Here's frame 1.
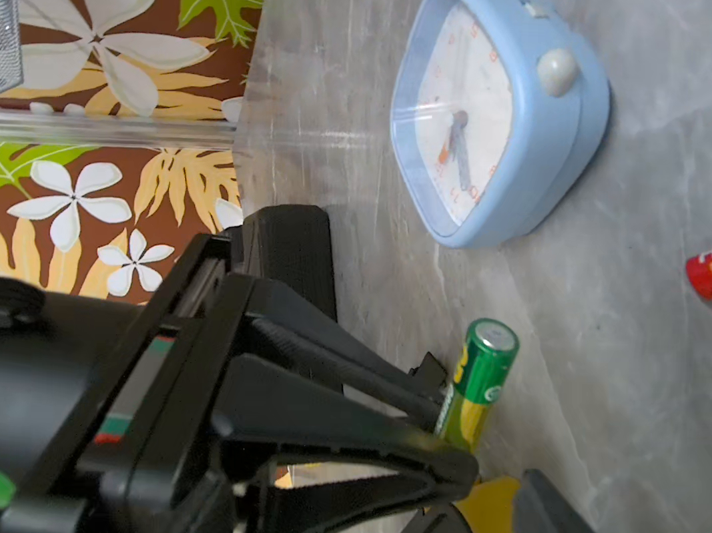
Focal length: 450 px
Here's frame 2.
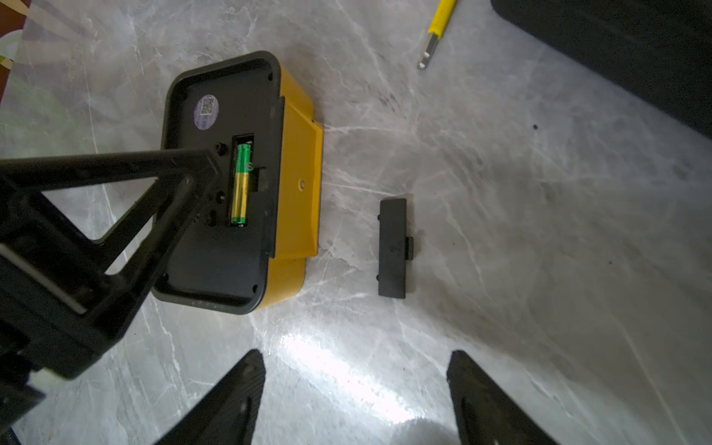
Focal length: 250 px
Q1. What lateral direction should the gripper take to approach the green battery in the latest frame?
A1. Left

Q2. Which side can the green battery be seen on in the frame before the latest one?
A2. Right

